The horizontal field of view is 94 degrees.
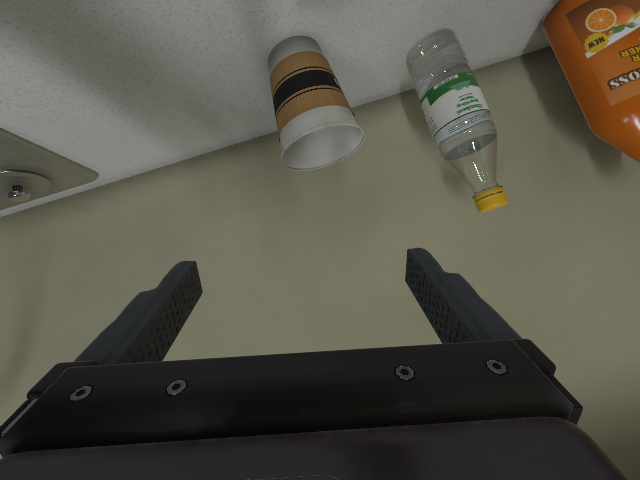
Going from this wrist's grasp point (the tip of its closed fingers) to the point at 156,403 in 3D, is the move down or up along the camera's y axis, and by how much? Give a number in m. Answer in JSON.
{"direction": "down", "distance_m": 0.017}

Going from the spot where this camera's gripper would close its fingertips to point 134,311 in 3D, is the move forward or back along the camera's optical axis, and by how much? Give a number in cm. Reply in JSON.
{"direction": "back", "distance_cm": 4.7}

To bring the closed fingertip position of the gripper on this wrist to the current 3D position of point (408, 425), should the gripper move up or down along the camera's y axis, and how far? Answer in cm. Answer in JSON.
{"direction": "down", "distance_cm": 1.9}

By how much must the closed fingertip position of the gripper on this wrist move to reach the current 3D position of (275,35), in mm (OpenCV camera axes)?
(-35, -218, 133)

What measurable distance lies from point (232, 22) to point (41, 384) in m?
0.30

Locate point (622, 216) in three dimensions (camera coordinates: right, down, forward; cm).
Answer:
(41.1, -3.2, 40.9)

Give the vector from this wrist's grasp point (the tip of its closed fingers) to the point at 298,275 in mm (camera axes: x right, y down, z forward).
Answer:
(-22, 34, 264)

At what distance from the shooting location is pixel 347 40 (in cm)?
32.8

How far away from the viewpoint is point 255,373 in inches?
2.71

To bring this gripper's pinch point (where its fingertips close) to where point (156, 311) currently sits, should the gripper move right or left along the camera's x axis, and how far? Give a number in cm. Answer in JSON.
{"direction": "left", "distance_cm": 5.4}

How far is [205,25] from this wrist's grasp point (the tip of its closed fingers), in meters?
0.25

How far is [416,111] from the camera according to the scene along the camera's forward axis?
451mm

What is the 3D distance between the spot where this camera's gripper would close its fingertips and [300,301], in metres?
0.27

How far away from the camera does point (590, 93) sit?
0.35m

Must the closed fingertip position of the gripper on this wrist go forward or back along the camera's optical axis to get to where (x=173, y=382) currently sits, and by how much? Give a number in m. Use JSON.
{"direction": "back", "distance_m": 0.096}

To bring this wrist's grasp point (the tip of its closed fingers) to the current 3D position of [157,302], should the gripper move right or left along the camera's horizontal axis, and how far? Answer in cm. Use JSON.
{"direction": "left", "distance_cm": 5.7}

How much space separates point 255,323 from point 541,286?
39.1 cm

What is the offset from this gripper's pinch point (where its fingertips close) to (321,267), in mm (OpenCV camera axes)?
(11, 22, 264)

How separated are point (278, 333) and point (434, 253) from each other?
0.24 meters

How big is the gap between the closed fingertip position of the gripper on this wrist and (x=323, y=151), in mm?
228
